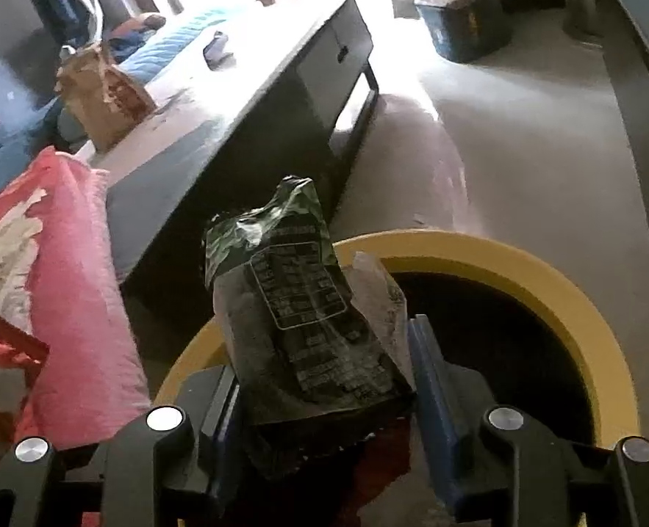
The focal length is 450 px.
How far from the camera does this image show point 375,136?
136.4 centimetres

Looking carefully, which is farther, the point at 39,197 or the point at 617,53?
the point at 617,53

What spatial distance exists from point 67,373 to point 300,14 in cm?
126.5

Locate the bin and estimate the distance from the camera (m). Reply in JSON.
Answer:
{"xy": [586, 318], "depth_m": 0.197}

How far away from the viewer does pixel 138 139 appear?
0.970 meters

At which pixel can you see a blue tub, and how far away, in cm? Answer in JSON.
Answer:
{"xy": [462, 17], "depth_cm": 134.9}

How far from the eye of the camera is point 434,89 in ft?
4.662

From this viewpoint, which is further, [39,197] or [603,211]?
[603,211]

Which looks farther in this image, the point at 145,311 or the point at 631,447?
the point at 145,311

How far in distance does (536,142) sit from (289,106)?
636 mm

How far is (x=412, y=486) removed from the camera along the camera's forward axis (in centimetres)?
33.0

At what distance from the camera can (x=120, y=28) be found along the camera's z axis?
2.241 metres

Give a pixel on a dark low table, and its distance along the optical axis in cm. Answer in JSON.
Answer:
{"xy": [255, 113], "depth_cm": 84.0}

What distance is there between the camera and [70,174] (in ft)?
2.084

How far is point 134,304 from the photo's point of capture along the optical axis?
57.6 centimetres

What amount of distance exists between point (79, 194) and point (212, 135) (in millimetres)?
281

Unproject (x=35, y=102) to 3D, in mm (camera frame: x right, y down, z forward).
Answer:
(-1941, -1034, 2443)

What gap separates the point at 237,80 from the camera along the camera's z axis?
0.973 m

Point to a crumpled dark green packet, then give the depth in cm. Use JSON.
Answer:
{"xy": [299, 318], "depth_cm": 10.4}

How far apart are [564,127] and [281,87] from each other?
0.745 metres

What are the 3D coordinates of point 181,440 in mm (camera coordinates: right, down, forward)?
(-26, 33, 77)
